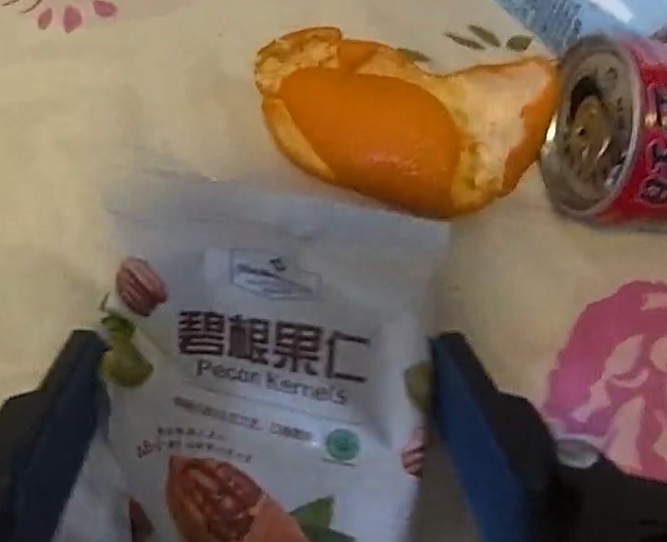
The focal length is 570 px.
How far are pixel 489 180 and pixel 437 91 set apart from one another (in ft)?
0.088

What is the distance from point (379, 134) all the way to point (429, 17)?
73 millimetres

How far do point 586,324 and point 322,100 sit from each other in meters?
0.091

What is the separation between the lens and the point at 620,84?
119 millimetres

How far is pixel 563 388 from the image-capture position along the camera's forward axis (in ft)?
0.434

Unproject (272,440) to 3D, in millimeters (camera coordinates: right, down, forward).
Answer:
(-11, 34, 109)

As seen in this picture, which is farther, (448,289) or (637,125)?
(448,289)

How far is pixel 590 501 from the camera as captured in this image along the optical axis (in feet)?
0.235

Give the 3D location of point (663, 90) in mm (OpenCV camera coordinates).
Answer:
(80, -39, 114)

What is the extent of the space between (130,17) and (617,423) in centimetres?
18.6

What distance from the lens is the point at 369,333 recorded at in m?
0.116

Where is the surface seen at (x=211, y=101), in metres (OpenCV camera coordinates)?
(-0.034, -0.048, 0.152)

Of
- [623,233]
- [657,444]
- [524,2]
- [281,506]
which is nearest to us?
[281,506]

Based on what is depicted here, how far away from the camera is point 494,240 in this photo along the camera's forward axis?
5.78 inches

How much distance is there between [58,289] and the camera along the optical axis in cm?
12.2

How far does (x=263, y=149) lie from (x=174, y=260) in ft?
0.154

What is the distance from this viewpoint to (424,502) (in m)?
0.117

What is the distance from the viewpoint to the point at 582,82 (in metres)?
0.133

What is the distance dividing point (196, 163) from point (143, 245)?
0.036 m

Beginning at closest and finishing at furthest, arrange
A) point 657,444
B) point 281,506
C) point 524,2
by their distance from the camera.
point 281,506 → point 657,444 → point 524,2

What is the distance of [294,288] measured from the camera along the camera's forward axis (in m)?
0.117

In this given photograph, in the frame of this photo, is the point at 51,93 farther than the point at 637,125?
Yes

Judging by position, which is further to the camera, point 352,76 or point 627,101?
point 352,76
